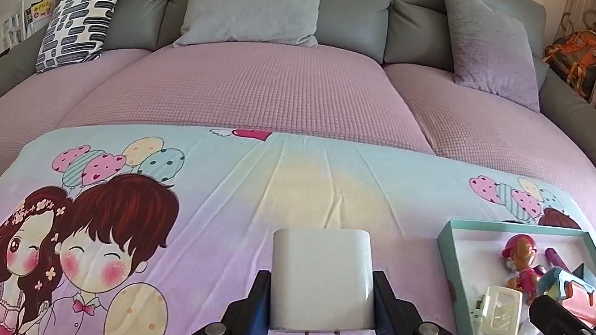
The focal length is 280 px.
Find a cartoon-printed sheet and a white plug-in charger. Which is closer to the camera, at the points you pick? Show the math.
Cartoon-printed sheet: at (109, 235), depth ≈ 20.6 cm
White plug-in charger: at (320, 281), depth ≈ 10.1 cm
Compare the depths: 10.1 < 20.6
Answer: white plug-in charger
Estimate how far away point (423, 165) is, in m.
0.35
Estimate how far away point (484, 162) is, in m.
0.45
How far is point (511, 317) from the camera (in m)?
0.18
